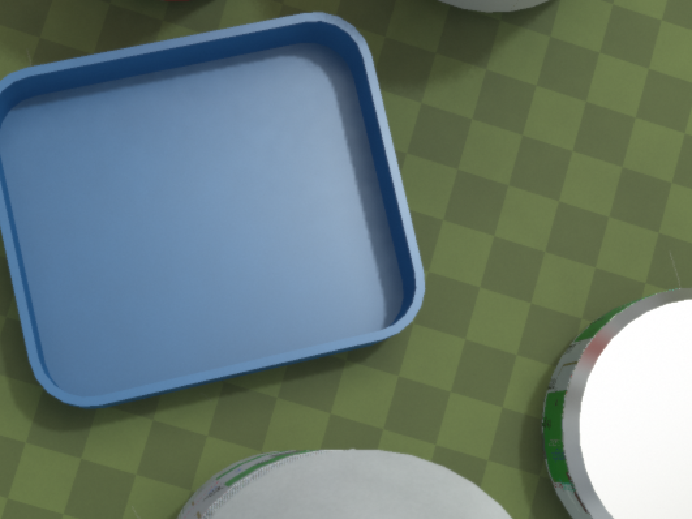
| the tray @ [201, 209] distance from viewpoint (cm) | 48.2 |
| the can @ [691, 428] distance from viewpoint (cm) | 45.8 |
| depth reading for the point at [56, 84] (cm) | 47.2 |
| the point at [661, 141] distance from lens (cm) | 50.5 |
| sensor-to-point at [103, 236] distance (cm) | 47.8 |
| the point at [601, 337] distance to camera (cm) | 46.1 |
